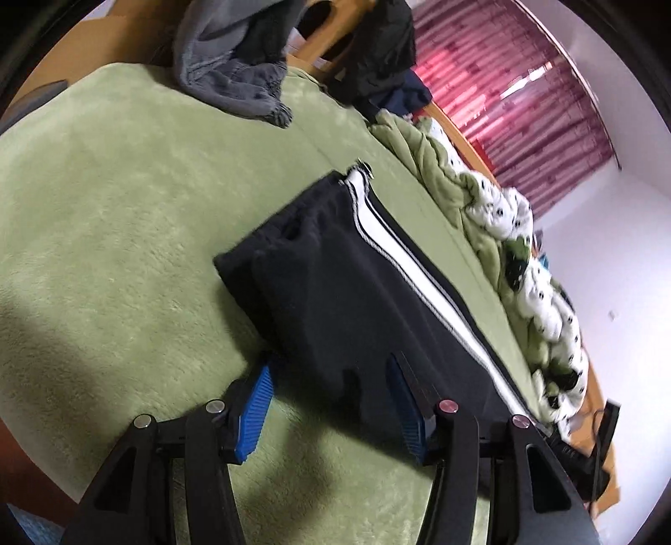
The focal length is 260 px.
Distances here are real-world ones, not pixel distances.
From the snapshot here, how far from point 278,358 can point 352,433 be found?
57 mm

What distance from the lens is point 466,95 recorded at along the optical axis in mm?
1568

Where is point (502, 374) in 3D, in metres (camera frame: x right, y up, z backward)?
(0.284, -0.138, -0.346)

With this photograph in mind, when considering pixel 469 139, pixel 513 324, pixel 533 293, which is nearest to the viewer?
pixel 533 293

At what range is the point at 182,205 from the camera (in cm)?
11.1

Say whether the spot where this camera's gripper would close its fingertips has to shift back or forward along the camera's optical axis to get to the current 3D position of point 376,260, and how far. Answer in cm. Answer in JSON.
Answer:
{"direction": "forward", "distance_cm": 8.2}

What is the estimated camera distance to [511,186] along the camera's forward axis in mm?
1944

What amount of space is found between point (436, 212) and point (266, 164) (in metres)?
0.611

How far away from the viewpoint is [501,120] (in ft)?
5.182

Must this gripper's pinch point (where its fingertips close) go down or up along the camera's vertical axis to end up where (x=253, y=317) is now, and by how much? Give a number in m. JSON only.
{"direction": "up", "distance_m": 0.023}

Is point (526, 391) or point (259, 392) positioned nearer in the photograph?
point (259, 392)

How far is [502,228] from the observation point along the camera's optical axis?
73.0 centimetres

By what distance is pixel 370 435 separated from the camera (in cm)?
12.4

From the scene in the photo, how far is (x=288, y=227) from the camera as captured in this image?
155 millimetres

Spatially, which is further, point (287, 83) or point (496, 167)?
point (496, 167)

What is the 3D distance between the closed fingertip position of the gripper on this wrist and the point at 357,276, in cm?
6.4

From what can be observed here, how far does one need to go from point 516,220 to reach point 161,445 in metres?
1.068

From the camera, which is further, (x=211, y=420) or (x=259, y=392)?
(x=259, y=392)

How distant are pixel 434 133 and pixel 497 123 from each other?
1.710m

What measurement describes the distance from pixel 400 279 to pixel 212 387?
18.0 cm

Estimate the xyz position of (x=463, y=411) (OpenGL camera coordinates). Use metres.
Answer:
(0.043, -0.039, -0.070)

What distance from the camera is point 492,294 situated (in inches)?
28.97

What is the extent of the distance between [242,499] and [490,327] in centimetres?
57.1

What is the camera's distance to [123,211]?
0.083 metres

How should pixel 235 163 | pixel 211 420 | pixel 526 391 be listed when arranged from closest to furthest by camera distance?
pixel 211 420 < pixel 235 163 < pixel 526 391

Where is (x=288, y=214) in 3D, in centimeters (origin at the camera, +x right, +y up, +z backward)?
(-2.9, 5.1, -16.6)

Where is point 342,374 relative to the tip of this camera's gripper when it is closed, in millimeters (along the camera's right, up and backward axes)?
(5, -6, 8)
